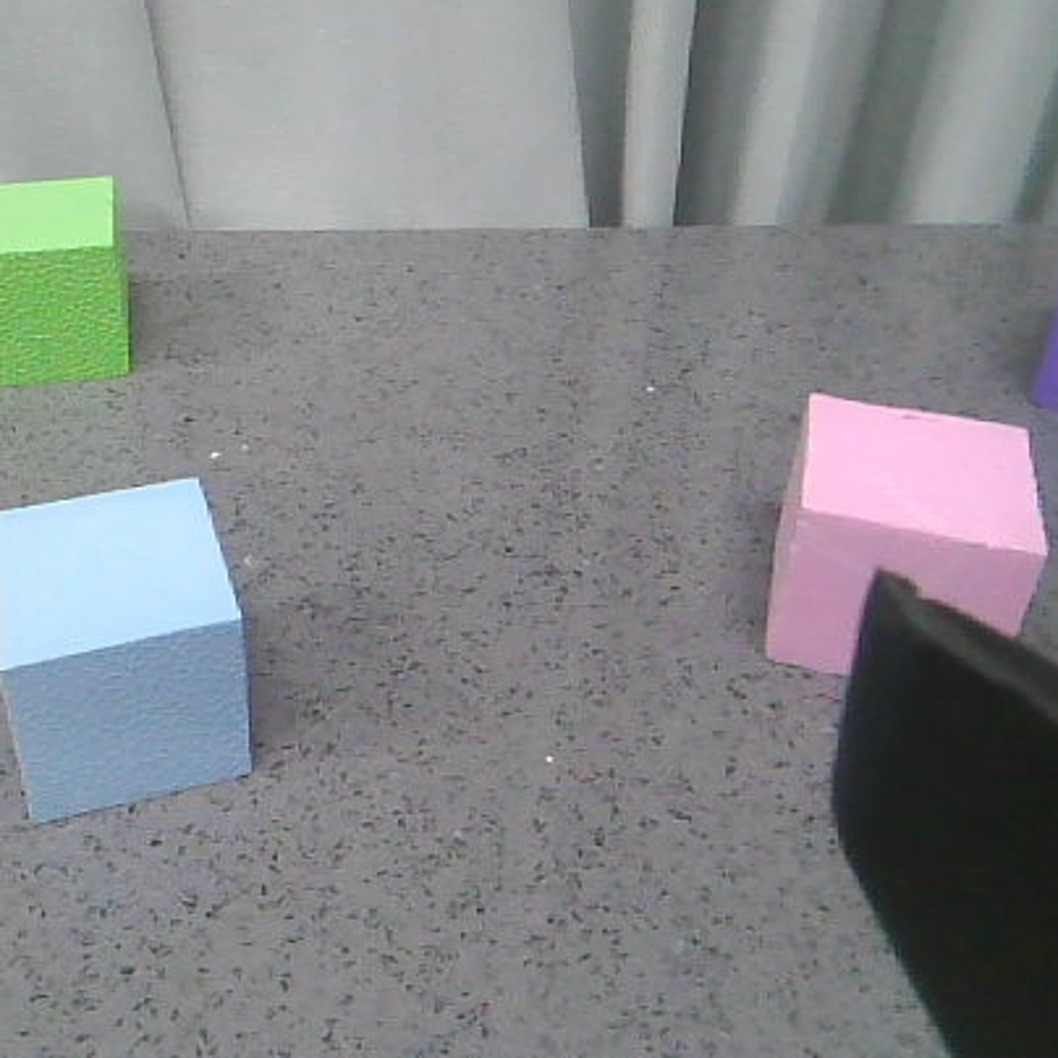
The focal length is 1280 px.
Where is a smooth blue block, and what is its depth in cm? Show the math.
Position in the image: (121, 632)
Edge pixels: (86, 498), (153, 794)
Size in pixels = √((153 − 86)² + (794 − 498)²) = 303 px
Real size ≈ 8.3 cm
Depth = focal length × real size ÷ size in pixels = 1280 × 8.3 ÷ 303 = 35.1 cm
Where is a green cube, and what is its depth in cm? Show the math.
Position in the image: (37, 244)
Edge pixels: (31, 180), (48, 381)
Size in pixels = √((48 − 31)² + (381 − 180)²) = 202 px
Real size ≈ 8.4 cm
Depth = focal length × real size ÷ size in pixels = 1280 × 8.4 ÷ 202 = 53.2 cm
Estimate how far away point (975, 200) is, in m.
0.63
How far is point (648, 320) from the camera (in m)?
0.56
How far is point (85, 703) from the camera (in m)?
0.33
